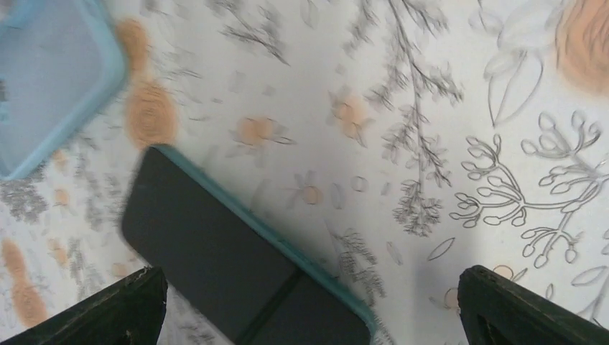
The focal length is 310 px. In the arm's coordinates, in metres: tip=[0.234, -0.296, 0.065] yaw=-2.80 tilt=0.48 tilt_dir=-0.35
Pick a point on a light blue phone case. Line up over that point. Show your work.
Light blue phone case: pixel (62, 57)
Spot straight below the gripper: (351, 235)
Error right in the image ≈ -0.182 m
Error up in the image ≈ 0.094 m
Image right, in the arm's axes = (cos(yaw), sin(yaw)) = (cos(-2.80), sin(-2.80)) = (-0.942, -0.335)
Image up, in the arm's axes = (-sin(yaw), cos(yaw)) = (0.335, -0.942)
Move = error right × image right + error up × image up = -0.182 × (-0.942, -0.335) + 0.094 × (0.335, -0.942) = (0.203, -0.028) m
Goal = tip + move = (0.234, -0.296) + (0.203, -0.028) = (0.437, -0.324) m
Distance to move = √(0.203² + (-0.028)²) = 0.205 m
Lined up to begin with (within 0.02 m)? 0.205 ≥ 0.02, so no
